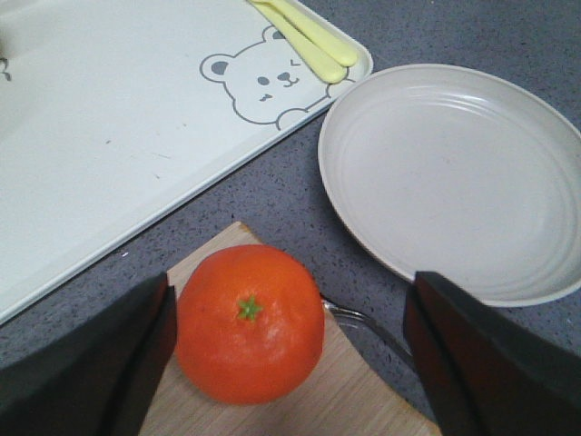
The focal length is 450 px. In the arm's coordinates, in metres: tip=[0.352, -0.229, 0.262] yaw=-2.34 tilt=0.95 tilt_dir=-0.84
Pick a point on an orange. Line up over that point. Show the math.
Orange: pixel (251, 317)
Spot straight below the gripper: (262, 394)
Error right in the picture ≈ -0.008 m
Error up in the picture ≈ 0.027 m
Picture right, in the arm's axes = (cos(yaw), sin(yaw)) = (cos(-2.34), sin(-2.34)) = (-0.696, -0.718)
Picture up, in the arm's axes = (-sin(yaw), cos(yaw)) = (0.718, -0.696)
Move = error right × picture right + error up × picture up = -0.008 × (-0.696, -0.718) + 0.027 × (0.718, -0.696) = (0.025, -0.013) m
Target = tip + move = (0.352, -0.229) + (0.025, -0.013) = (0.377, -0.242) m
Length of the move = √(0.025² + (-0.013)²) = 0.028 m
Lined up already (within 0.02 m)? 0.028 ≥ 0.02, so no
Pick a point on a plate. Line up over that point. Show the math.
Plate: pixel (450, 168)
Spot straight below the gripper: (262, 394)
Error right in the picture ≈ 0.134 m
Error up in the picture ≈ 0.168 m
Picture right, in the arm's axes = (cos(yaw), sin(yaw)) = (cos(-2.34), sin(-2.34)) = (-0.696, -0.718)
Picture up, in the arm's axes = (-sin(yaw), cos(yaw)) = (0.718, -0.696)
Move = error right × picture right + error up × picture up = 0.134 × (-0.696, -0.718) + 0.168 × (0.718, -0.696) = (0.027, -0.213) m
Target = tip + move = (0.352, -0.229) + (0.027, -0.213) = (0.379, -0.442) m
Length of the move = √(0.027² + (-0.213)²) = 0.215 m
Lined up already (within 0.02 m)? 0.215 ≥ 0.02, so no
